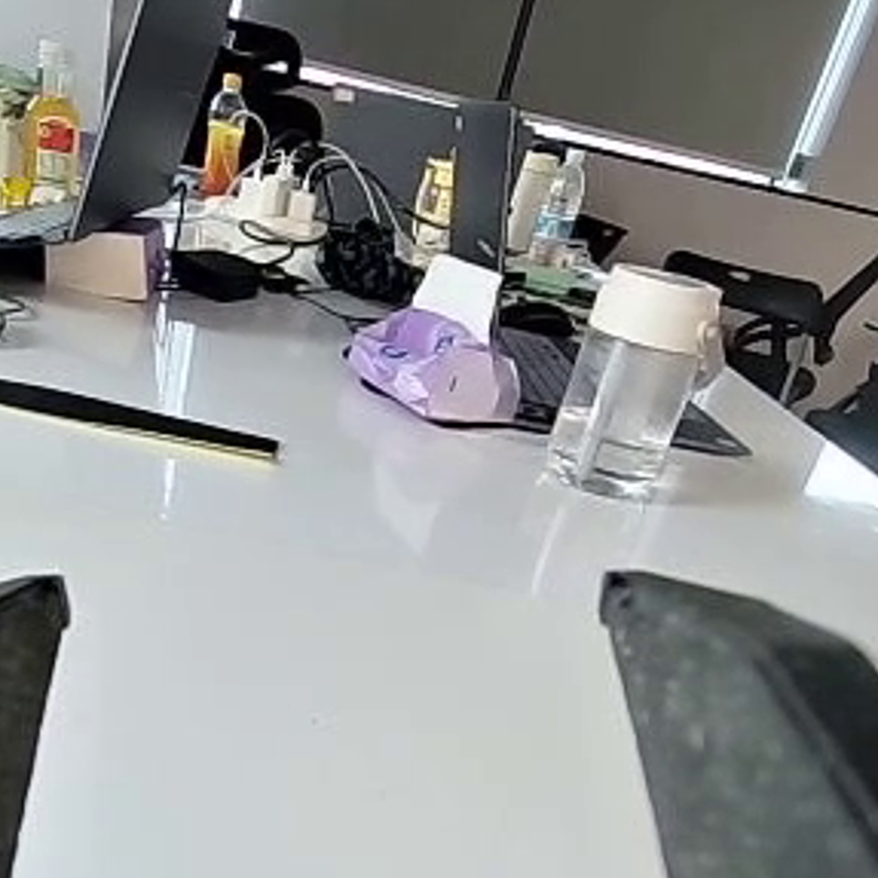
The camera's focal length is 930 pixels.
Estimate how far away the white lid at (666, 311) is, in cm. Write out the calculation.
Actual size: about 7.8 cm
Edge pixels: (600, 294), (715, 325)
Apparent size = sqrt((715 - 600)^2 + (325 - 294)^2) = 119 px
Depth = focal length * actual size / apparent size = 930 * 7.8 / 119 = 61.0 cm
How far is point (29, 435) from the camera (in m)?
0.541
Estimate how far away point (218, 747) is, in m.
0.330
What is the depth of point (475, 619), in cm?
45.6
